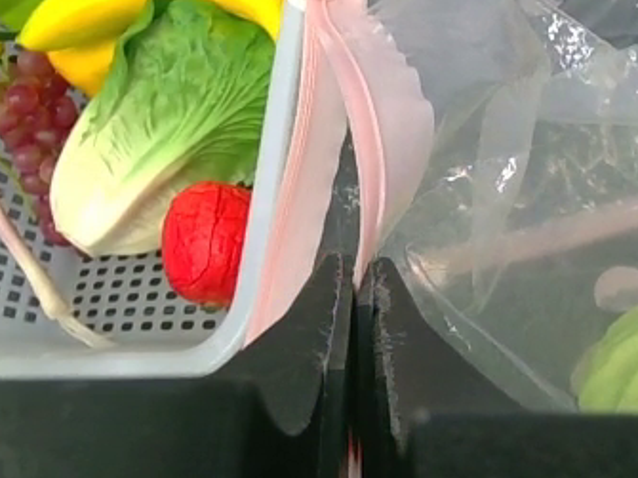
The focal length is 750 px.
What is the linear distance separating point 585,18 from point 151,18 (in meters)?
0.239

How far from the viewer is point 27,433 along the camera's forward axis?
0.113ft

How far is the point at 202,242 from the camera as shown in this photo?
0.391 m

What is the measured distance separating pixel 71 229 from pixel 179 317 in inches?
3.24

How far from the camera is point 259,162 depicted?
1.120ft

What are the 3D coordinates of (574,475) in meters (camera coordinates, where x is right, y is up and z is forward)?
(0.011, -0.010, 0.032)

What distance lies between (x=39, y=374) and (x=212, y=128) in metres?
0.152

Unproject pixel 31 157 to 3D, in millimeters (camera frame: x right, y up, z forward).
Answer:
(-178, 51, 473)

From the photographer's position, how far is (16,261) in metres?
0.507

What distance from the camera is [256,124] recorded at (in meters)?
0.420

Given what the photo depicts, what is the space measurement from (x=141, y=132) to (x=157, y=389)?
0.398 meters

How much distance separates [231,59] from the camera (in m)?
0.405

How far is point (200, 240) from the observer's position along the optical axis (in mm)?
392

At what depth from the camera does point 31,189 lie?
484 millimetres

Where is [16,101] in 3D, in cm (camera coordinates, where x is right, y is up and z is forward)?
(-17.8, 8.1, 44.7)

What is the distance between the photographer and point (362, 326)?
107 mm

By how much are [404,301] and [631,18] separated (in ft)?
1.090

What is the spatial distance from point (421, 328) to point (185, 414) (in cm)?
7.3
